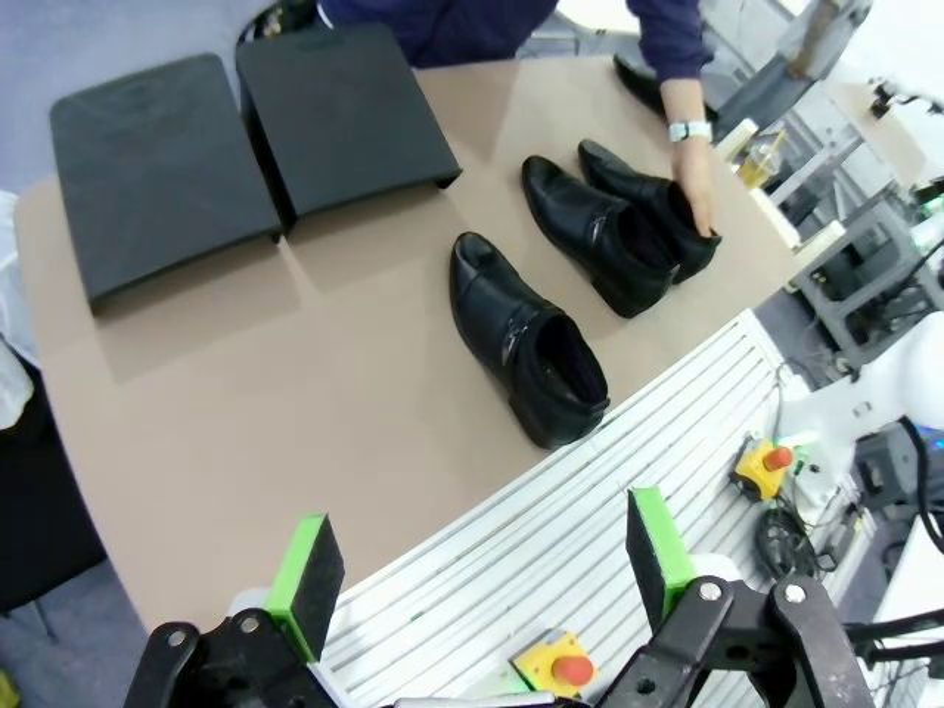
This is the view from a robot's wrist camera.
What is the distance between the camera and the shoes in inches? 20.5
The white slatted deck — depth in inches? 28.3
Does the width of the shoes exceed 9 in? Yes or no? no
Looking at this photo, what's the depth of the stand in inches? 22.1
